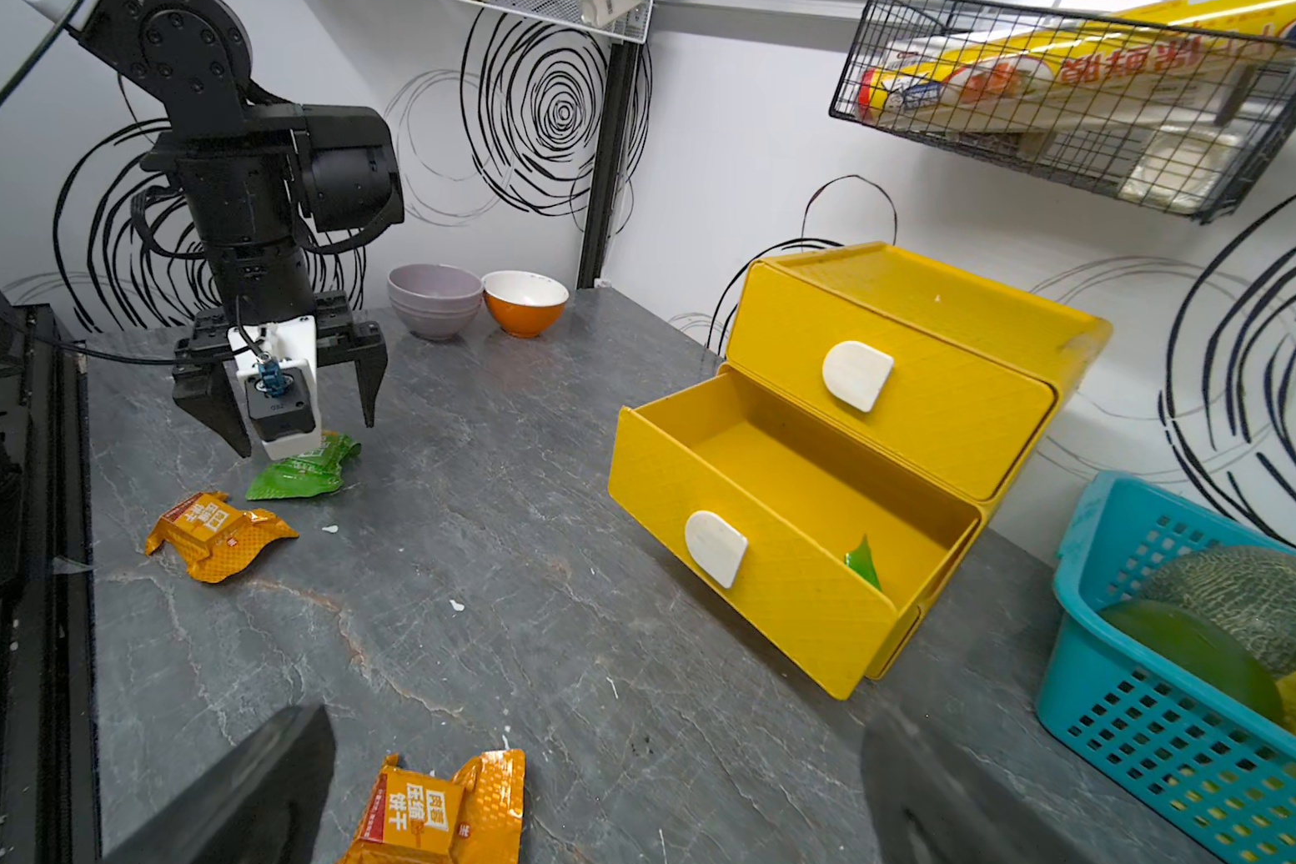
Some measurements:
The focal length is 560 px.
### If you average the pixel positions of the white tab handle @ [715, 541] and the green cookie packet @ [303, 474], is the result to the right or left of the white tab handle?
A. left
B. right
A

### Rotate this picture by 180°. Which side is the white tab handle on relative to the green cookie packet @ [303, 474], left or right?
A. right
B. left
B

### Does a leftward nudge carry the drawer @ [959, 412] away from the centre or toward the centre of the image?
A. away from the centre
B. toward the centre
B

